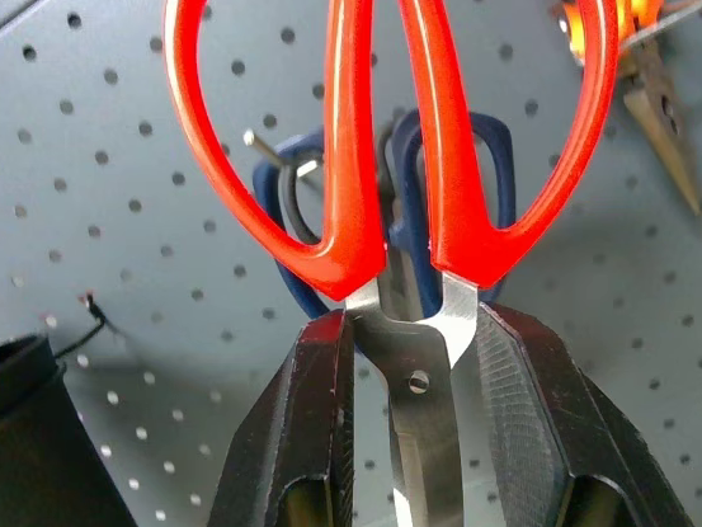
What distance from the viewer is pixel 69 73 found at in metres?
0.230

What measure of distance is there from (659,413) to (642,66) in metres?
0.173

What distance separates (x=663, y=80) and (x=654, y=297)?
0.324 ft

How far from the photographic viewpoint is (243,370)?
0.863ft

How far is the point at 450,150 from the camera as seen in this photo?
91 millimetres

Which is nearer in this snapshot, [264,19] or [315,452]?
[315,452]

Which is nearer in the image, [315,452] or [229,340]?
[315,452]

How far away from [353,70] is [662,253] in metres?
0.198

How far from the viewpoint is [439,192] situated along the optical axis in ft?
0.306

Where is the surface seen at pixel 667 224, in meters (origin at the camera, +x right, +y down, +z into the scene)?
(0.143, -0.018, 0.220)

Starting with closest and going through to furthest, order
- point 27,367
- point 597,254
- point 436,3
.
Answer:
point 436,3
point 27,367
point 597,254

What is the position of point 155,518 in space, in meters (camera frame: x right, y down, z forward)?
(-0.119, 0.156, 0.301)

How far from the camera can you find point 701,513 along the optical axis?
26.4cm

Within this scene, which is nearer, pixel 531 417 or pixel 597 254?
pixel 531 417

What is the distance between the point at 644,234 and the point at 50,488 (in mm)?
275

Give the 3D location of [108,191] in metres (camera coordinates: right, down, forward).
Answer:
(-0.116, -0.035, 0.244)

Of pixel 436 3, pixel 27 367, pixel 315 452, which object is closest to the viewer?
pixel 315 452

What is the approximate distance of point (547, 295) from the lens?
0.769 feet

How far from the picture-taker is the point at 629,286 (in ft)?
0.754

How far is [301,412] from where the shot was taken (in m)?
0.071

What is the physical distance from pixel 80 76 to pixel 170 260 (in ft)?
0.301

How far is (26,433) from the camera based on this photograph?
19.1 cm

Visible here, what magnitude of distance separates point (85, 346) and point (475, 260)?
24.3 cm
